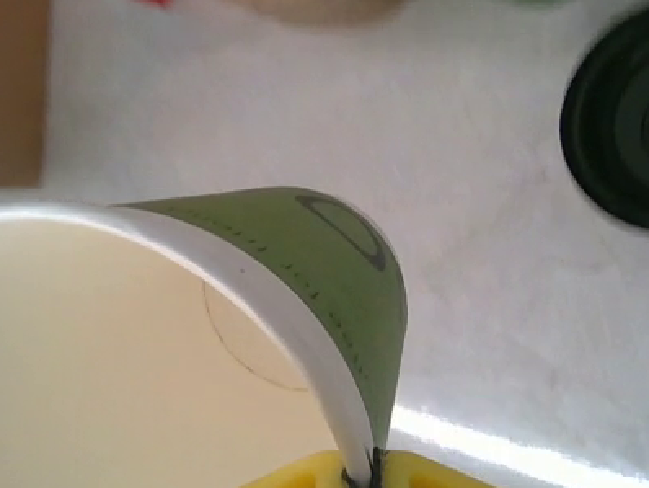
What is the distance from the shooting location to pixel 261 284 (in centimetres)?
7.9

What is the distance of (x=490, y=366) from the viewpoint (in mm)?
355

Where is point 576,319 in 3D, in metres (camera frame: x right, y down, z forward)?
(0.131, 0.039, 0.326)

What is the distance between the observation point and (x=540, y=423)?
0.341 meters

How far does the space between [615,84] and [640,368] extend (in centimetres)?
14.1

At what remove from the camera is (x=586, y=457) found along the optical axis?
32.8 cm

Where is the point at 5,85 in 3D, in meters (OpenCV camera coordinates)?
(-0.261, -0.130, 0.535)

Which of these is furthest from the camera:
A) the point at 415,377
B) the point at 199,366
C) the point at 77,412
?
the point at 415,377

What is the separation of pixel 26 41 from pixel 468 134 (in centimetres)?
39.4

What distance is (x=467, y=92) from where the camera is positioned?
0.349 metres

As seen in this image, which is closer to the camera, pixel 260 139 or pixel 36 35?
pixel 260 139

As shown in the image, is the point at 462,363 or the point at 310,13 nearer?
the point at 310,13

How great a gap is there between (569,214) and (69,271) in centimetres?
26.6

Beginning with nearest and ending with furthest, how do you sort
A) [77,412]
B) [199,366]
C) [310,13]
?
1. [77,412]
2. [199,366]
3. [310,13]

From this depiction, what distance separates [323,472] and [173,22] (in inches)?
17.72

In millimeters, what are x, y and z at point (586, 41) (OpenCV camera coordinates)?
(130, -101, 312)

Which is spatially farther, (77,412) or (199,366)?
(199,366)

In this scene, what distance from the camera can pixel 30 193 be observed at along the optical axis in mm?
590

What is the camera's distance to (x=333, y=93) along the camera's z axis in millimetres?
399

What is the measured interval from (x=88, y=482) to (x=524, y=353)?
26.1 centimetres

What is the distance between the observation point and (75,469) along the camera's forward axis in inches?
5.29

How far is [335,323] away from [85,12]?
523 mm

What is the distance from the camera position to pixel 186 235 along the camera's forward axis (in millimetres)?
81
